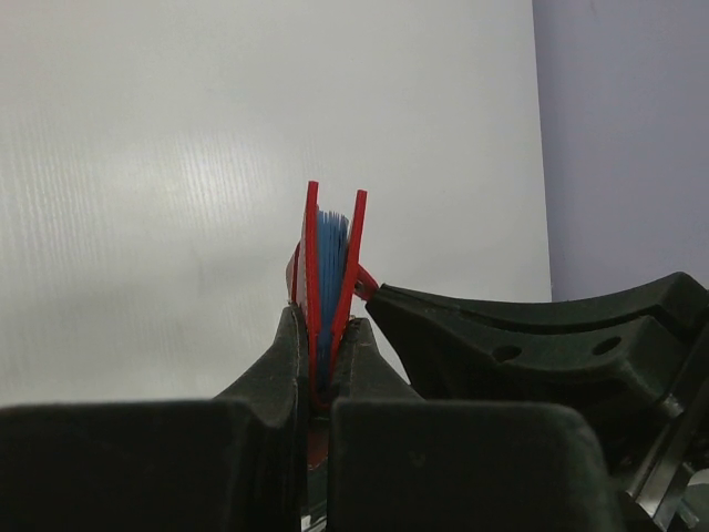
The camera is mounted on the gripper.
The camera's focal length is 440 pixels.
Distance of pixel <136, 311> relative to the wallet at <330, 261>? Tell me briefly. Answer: Straight line: 243 mm.
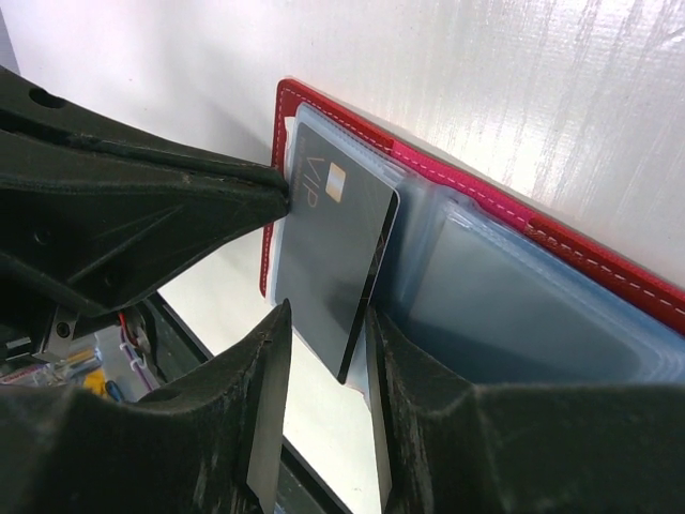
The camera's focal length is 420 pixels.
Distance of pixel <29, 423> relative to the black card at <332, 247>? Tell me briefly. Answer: Straight line: 116 mm.
